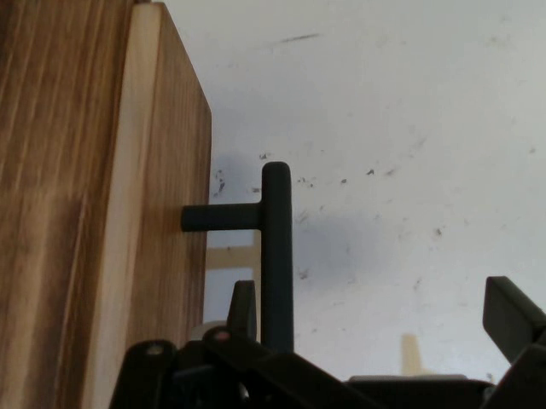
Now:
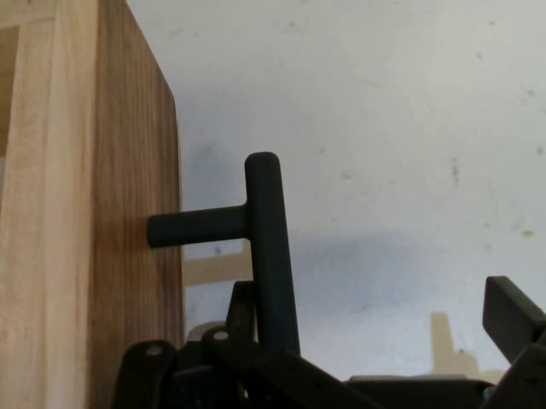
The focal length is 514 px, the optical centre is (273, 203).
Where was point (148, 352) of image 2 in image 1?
on the gripper
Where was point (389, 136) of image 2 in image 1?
out of view
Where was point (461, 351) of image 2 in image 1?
out of view
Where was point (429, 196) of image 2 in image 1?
out of view
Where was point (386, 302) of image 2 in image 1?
out of view
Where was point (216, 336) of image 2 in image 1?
on the gripper
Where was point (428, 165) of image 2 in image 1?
out of view
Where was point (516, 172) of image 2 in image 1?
out of view
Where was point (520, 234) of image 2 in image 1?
out of view
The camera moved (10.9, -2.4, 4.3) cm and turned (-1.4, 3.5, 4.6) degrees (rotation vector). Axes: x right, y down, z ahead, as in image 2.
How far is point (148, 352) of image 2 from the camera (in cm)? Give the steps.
Match in image 1: it moves with the camera, so can't triangulate
Depth by eye: about 12.1 cm
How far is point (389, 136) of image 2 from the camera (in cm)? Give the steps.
Match in image 1: out of view, so can't triangulate
Depth by eye: about 28.5 cm
